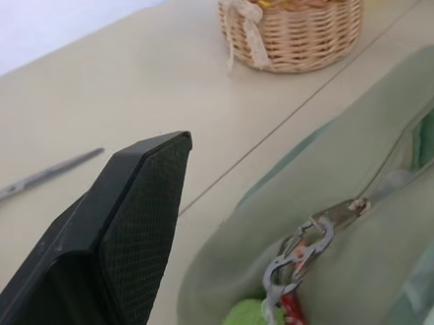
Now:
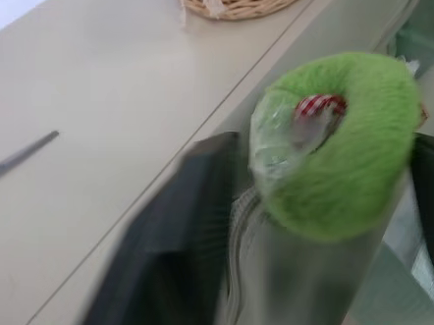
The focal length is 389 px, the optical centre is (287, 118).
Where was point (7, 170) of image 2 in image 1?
[54, 176]
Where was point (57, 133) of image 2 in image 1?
[103, 149]
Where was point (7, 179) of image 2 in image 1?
[53, 184]
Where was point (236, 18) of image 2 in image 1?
[277, 71]
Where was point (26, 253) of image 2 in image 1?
hidden
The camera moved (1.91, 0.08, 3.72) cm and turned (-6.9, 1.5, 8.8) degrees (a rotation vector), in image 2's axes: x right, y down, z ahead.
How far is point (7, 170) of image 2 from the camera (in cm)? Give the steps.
Match in image 1: (54, 176)
Lens distortion: too large to triangulate
Estimated depth: about 34.8 cm
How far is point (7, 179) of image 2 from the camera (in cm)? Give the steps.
Match in image 1: (53, 184)
Lens distortion: too large to triangulate
Estimated depth: about 34.2 cm
